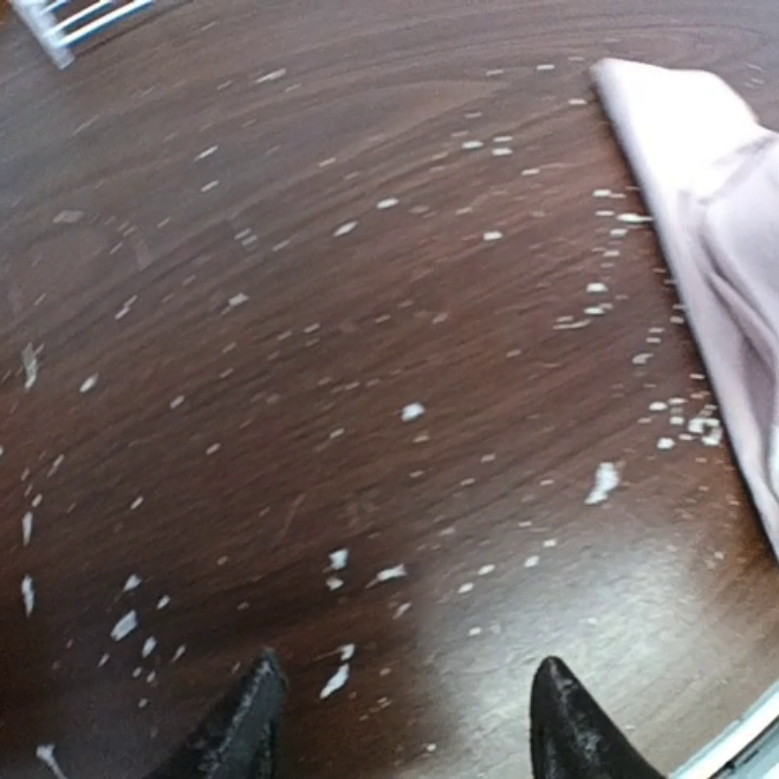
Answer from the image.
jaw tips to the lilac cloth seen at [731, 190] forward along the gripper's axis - 15.3 centimetres
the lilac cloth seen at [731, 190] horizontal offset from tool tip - 13.8 centimetres to the right
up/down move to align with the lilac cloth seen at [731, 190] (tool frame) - 8.9 centimetres up
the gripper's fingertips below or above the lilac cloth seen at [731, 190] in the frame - below
